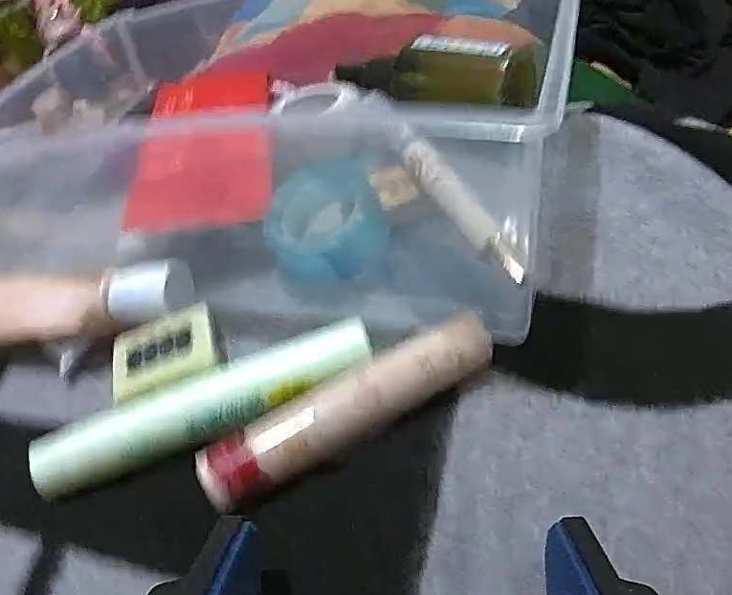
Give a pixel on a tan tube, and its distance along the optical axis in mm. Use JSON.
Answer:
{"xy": [352, 408], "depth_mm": 147}

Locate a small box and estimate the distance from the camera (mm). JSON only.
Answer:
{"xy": [168, 346], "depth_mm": 169}

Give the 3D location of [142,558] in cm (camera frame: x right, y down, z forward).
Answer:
(-6.0, 6.6, 13.7)

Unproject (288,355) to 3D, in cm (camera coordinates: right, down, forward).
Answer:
(-2.1, 1.5, 15.9)

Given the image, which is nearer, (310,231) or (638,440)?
(638,440)

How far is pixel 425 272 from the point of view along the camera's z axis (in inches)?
6.26

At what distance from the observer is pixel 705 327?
0.158 meters

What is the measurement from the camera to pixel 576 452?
0.140 metres

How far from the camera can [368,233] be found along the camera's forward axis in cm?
15.5

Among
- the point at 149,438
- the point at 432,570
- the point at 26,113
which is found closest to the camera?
the point at 432,570

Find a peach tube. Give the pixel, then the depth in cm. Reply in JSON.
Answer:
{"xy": [26, 315], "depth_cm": 19.6}

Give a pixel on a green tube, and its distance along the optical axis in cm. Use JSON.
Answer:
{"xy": [199, 408], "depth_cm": 15.2}

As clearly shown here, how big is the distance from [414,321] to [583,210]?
8.1cm

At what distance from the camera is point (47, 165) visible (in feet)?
0.560

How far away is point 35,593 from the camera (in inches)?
5.22

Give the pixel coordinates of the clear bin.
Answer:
[474,170]

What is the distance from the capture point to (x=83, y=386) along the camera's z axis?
0.620ft

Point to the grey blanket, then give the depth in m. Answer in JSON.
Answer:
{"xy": [650, 372], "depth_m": 0.152}

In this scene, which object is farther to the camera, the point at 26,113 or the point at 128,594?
the point at 26,113

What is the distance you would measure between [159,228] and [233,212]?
0.032 metres

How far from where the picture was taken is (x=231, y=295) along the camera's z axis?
0.636 feet

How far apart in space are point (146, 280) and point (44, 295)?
54 millimetres

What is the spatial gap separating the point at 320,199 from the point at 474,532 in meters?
0.091
